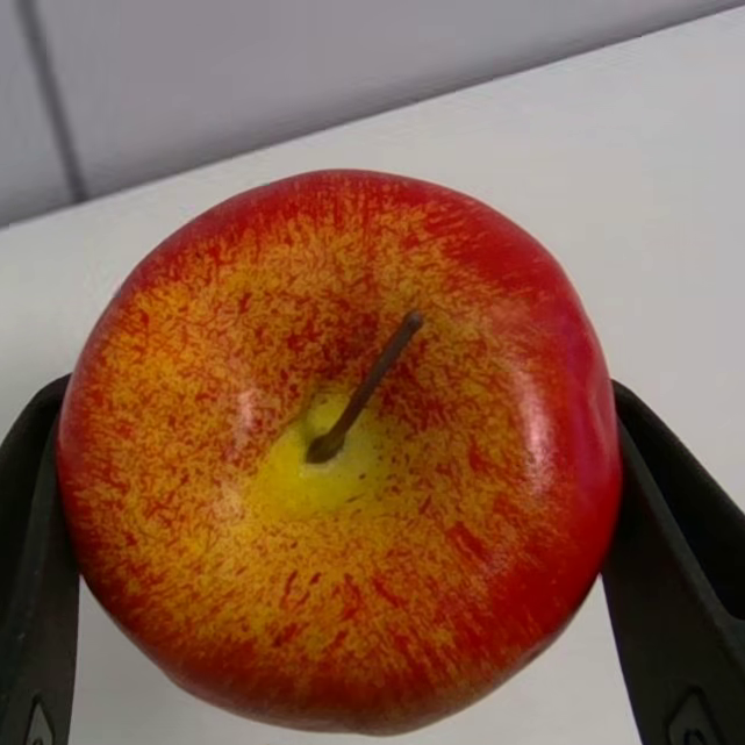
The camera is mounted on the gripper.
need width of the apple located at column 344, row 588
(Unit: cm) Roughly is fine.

I'd put it at 7 cm.

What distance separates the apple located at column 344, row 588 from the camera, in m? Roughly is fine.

Depth: 0.08 m.

